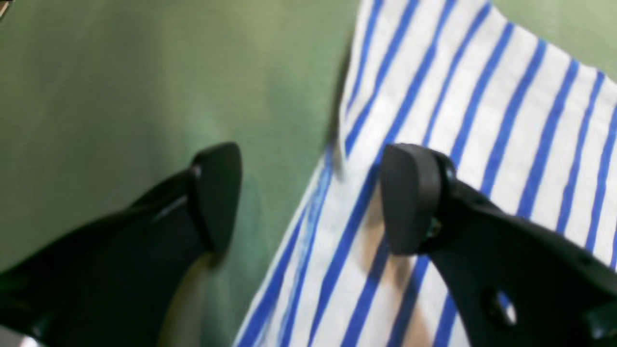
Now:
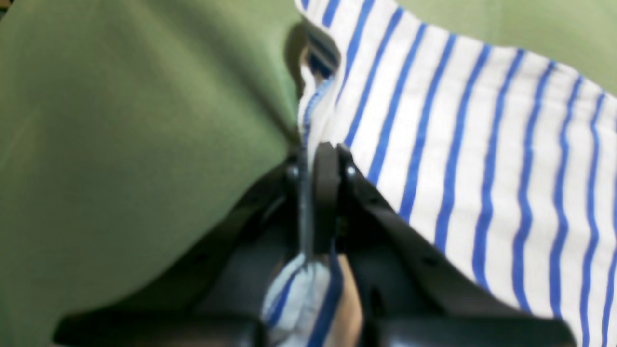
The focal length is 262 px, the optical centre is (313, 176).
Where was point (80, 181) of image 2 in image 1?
[114, 192]
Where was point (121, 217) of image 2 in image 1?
hidden
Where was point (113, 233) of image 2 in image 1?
hidden
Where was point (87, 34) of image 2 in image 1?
[119, 29]
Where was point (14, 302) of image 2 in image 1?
hidden
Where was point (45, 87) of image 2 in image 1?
[77, 87]
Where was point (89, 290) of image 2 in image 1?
hidden
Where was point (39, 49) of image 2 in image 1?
[70, 43]
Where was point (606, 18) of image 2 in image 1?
out of view
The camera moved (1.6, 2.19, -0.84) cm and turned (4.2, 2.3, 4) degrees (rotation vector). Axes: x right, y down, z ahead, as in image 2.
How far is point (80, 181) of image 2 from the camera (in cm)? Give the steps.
In image 1: (114, 192)
Lens distortion: small
With the camera's turn undone = (114, 192) rotated by (-4.2, -2.3, -4) degrees = (97, 227)
Parallax in y = 227 - 181 = 46 px
Pixels from centre = 227 - 176 = 51 px
Depth = (focal length · move down - pixels from centre · move ahead) / parallax = (262 · 2.19 - 51 · (-0.84)) / 46 = (573.78 - (-42.84)) / 46 = 616.62 / 46 = 13.4 cm
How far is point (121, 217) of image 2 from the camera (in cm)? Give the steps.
In image 1: hidden, so can't triangulate
Estimated depth ≈ 12.8 cm
